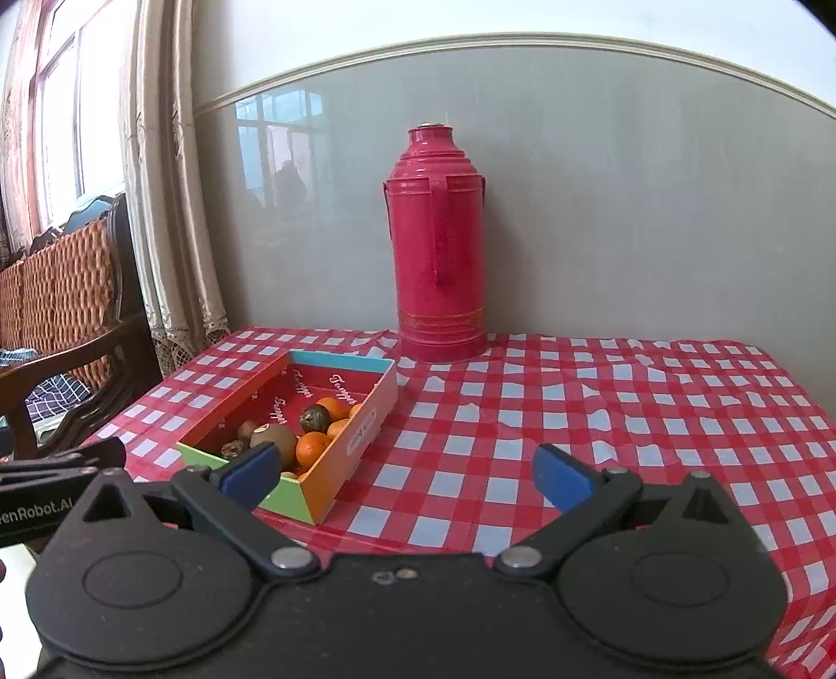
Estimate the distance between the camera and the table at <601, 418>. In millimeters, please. 438
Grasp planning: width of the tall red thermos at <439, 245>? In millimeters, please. 143
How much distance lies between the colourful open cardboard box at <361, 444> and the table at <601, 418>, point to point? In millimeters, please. 292
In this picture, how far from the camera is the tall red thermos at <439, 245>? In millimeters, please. 521
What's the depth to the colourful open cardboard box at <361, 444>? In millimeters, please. 416
